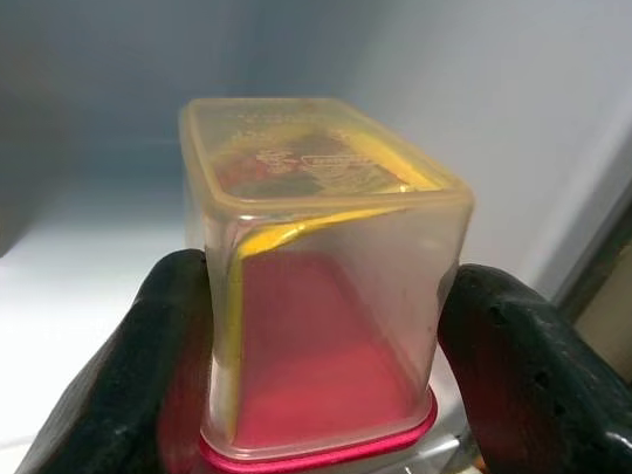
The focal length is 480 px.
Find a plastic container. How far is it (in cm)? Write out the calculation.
Position in the image: (329, 225)
Opposite edges: (212, 288), (453, 272)
Size in pixels = √((453 - 212)² + (288 - 272)²) = 242 px
True size ≈ 4.5 cm
Depth = focal length · true size / size in pixels = 480 · 4.5 / 242 = 8.9 cm
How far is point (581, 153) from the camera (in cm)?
11.2
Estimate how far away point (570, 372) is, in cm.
6.3
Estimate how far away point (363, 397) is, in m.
0.100
